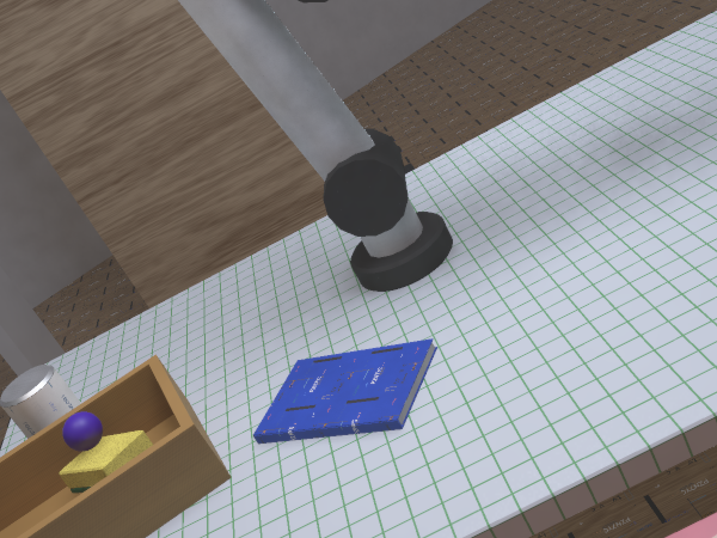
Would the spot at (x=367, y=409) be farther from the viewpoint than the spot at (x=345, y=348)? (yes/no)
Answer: No
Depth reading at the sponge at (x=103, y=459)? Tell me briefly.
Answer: I'd say 95.8 cm.
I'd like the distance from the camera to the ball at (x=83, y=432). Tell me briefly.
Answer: It's about 99.6 cm away.
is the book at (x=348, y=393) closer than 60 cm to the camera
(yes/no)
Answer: No
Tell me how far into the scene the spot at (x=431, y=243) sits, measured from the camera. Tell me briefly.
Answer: That's 110.1 cm.
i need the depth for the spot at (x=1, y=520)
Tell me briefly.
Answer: Roughly 105.7 cm.
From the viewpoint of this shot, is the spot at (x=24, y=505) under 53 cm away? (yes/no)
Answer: No
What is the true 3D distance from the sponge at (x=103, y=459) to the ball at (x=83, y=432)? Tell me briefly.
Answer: 5.4 cm
